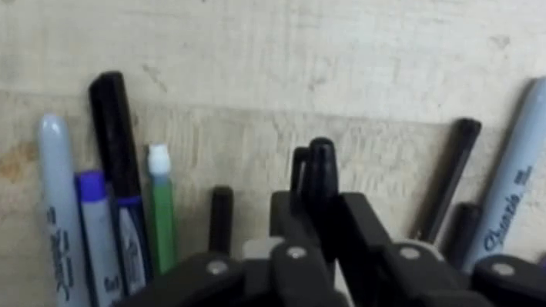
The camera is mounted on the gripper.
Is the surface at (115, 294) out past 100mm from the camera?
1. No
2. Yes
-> 2
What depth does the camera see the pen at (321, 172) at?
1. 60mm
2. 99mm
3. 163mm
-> 3
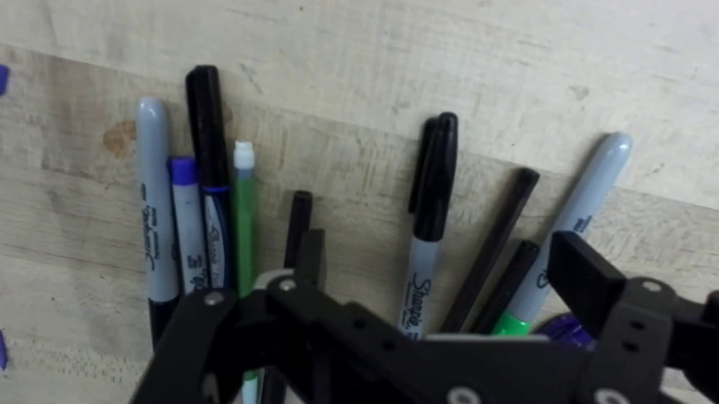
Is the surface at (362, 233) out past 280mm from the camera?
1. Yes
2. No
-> 2
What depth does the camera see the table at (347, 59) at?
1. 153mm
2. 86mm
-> 1
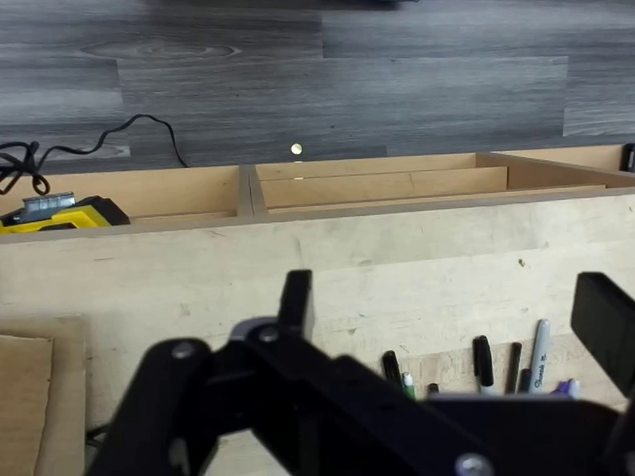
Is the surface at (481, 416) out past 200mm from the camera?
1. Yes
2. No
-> 2
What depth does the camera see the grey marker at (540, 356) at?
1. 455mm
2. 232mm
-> 1
